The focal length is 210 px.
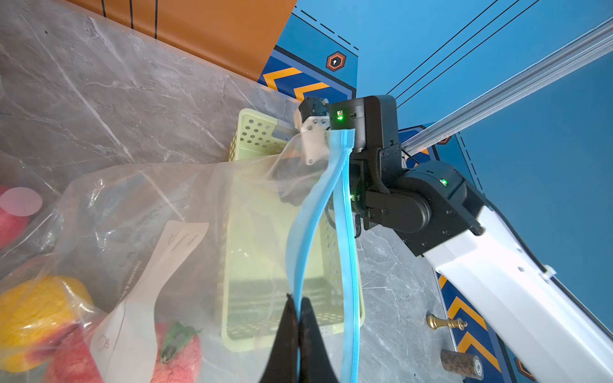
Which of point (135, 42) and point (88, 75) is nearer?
point (88, 75)

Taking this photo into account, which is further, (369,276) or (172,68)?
(369,276)

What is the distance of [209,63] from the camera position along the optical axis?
0.43 meters

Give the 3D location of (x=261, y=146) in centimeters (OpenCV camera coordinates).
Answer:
(-7.2, -7.1, 39.8)

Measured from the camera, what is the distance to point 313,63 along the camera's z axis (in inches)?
18.97

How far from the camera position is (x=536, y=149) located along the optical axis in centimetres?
53.5

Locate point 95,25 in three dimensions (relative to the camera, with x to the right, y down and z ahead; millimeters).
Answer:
(-318, -236, 333)

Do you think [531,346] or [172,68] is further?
[172,68]

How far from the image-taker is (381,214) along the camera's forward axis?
0.21m

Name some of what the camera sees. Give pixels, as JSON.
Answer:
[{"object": "clear zip-top bag", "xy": [199, 205]}]

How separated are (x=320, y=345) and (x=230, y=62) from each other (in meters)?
0.52

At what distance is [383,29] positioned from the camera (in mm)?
430

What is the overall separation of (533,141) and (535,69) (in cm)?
16.6

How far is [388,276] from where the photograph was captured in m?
0.50

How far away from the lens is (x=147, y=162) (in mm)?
308

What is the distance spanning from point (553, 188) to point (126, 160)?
2.819 feet

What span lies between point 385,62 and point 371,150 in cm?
39.1

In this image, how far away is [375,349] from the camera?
413 millimetres
